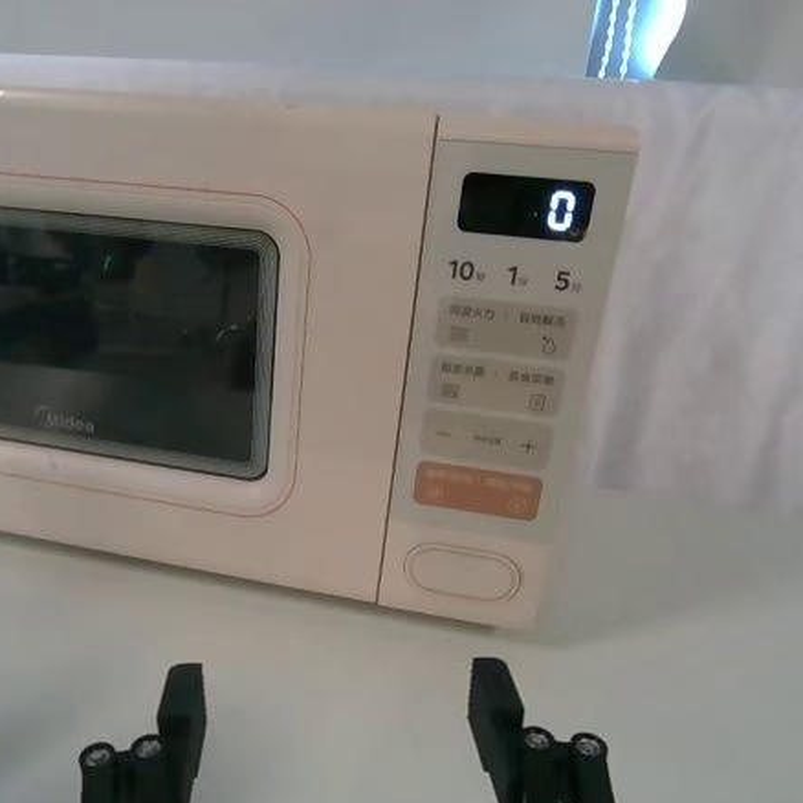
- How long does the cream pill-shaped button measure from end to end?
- 57 millimeters
